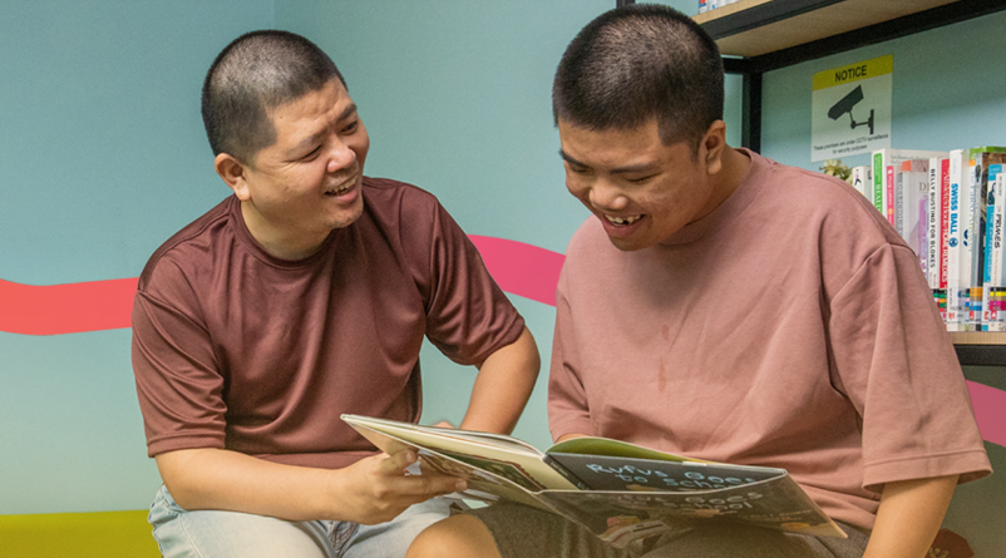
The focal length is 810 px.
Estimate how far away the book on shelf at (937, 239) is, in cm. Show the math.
Edge pixels: (941, 156), (937, 307)
True size ≈ 24.5 cm
Apparent size = sqrt((941 - 937)^2 + (307 - 156)^2) = 151 px
Depth = focal length * true size / apparent size = 810 * 24.5 / 151 = 131.4 cm
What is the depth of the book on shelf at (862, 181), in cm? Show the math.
Edge pixels: (868, 165), (870, 201)
True size ≈ 6.4 cm
Apparent size = sqrt((870 - 868)^2 + (201 - 165)^2) = 36 px
Depth = focal length * true size / apparent size = 810 * 6.4 / 36 = 144.0 cm
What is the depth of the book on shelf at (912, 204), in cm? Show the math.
Edge pixels: (922, 159), (921, 261)
True size ≈ 17.0 cm
Apparent size = sqrt((922 - 921)^2 + (261 - 159)^2) = 102 px
Depth = focal length * true size / apparent size = 810 * 17.0 / 102 = 135.0 cm
